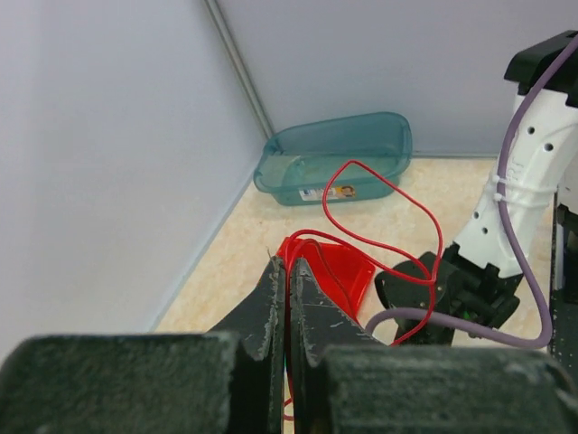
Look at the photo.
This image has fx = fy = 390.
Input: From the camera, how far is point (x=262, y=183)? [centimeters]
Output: 92.5 centimeters
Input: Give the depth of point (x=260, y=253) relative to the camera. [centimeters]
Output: 88.8 centimeters
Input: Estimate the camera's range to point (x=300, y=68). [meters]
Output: 0.965 meters
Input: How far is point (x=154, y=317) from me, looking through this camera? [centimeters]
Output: 86.2 centimeters
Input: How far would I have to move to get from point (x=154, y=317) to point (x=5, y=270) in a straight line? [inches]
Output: 12.7 inches
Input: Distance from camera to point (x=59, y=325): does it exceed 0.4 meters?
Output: Yes
